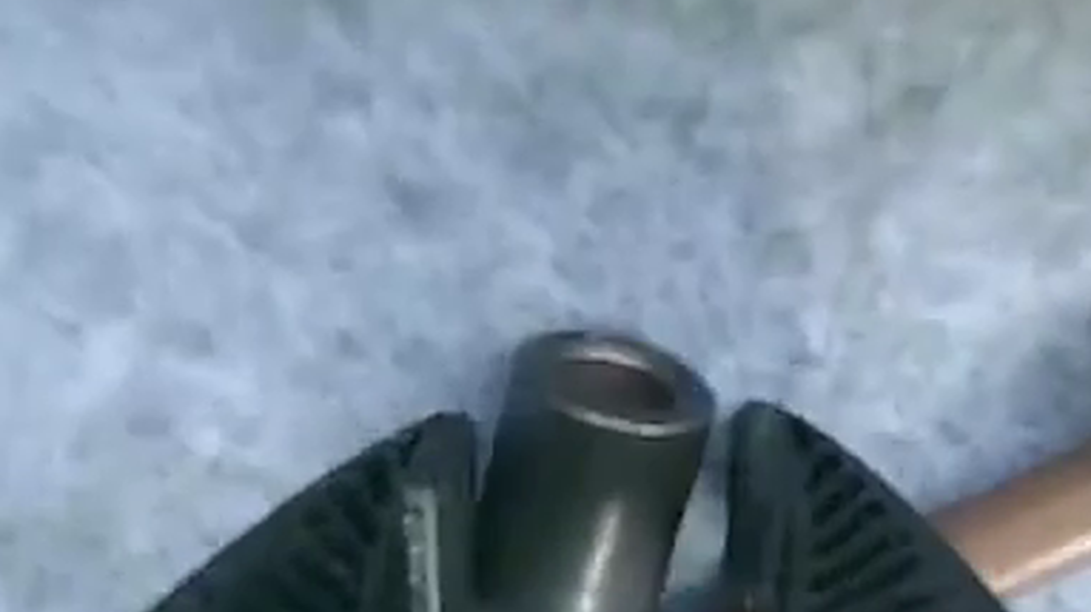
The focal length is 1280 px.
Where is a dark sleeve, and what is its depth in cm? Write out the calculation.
Location: (565, 556)
Opposite edges: (470, 508), (668, 570)
Apparent size = √((668 − 470)² + (570 − 508)²) = 207 px
True size ≈ 1.8 cm
Distance = focal length × true size ÷ apparent size = 1280 × 1.8 ÷ 207 = 11.1 cm
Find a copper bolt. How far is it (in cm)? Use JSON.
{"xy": [1083, 505], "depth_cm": 11.4}
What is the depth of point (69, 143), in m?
0.112
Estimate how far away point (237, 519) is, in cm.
12.3
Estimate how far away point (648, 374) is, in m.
0.114
